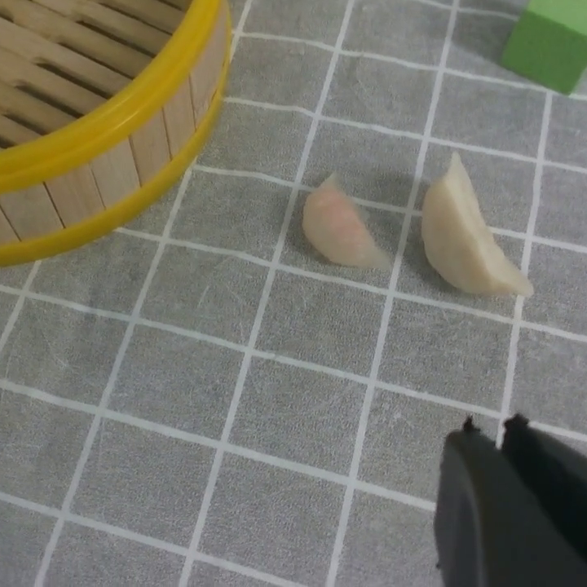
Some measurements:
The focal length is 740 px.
- what depth is the pinkish dumpling at pixel (338, 237) at
Answer in inches. Roughly is fine.
= 12
- teleop here, will the pinkish dumpling at pixel (338, 237) fit between the pads at 2 inches open? Answer yes or no.
= Yes
